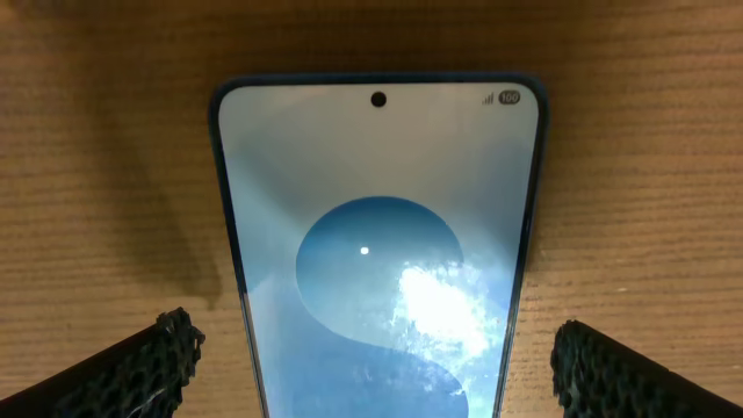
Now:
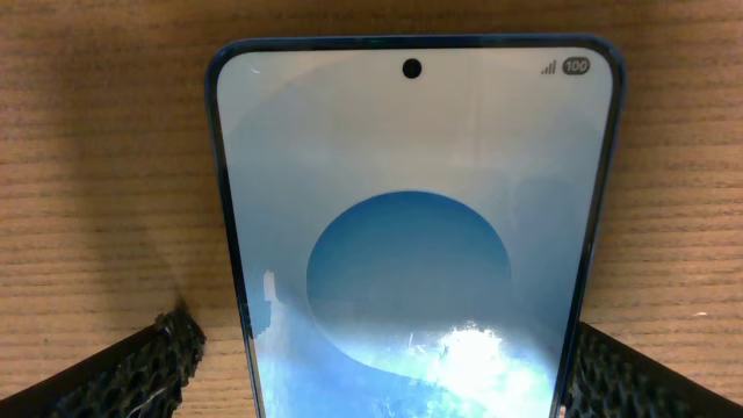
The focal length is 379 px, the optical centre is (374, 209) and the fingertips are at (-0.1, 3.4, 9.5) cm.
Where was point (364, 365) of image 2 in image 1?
[346, 338]
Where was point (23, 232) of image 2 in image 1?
[49, 234]
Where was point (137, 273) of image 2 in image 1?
[150, 267]
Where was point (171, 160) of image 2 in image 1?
[180, 171]
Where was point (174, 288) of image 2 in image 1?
[183, 279]
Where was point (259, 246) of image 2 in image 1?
[256, 242]
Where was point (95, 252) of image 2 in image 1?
[113, 250]
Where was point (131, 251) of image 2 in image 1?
[145, 248]
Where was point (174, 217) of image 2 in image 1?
[182, 219]
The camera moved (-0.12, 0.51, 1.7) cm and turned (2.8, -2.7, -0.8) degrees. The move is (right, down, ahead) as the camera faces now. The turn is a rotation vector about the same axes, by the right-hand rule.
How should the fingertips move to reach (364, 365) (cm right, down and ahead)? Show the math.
In image 1: (346, 338)
Lens distortion: small
Without the rotation = (346, 338) rotated by (-2.8, 2.7, 0.8) degrees = (362, 358)
Disparity in y = 358 - 365 = -7 px, too small to triangulate
Estimated depth: about 8.8 cm
Right of the camera = (x - centre x) * depth / focal length = (364 - 374) * 8.8 / 379 = -0.2 cm
Down from the camera = (y - centre y) * depth / focal length = (365 - 209) * 8.8 / 379 = 3.6 cm
Offset = (right, down, depth) - fingertips = (-0.2, 3.6, 8.8) - (-0.1, 3.4, 9.5) = (-0.1, 0.2, -0.7) cm
Would the fingertips close on that exact spot? yes
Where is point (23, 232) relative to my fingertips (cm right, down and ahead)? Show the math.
In image 1: (49, 234)
Lens distortion: small
Without the rotation = (49, 234) rotated by (-2.8, 2.7, 0.8) degrees = (77, 247)
Disparity in x = 77 - 23 = 54 px
Pixels from centre = 77 - 374 = -297 px
Depth = (focal length * move right - pixels from centre * move ahead) / disparity = (379 * (-0.12) - (-297) * 1.7) / 54 = (-45.48 - (-504.9)) / 54 = 459.42 / 54 = 8.5 cm
Right of the camera = (x - centre x) * depth / focal length = (23 - 374) * 8.5 / 379 = -7.9 cm
Down from the camera = (y - centre y) * depth / focal length = (232 - 209) * 8.5 / 379 = 0.5 cm
Offset = (right, down, depth) - fingertips = (-7.9, 0.5, 8.5) - (-0.1, 3.4, 9.5) = (-7.8, -2.9, -1.0) cm
Would the fingertips close on that exact spot? no
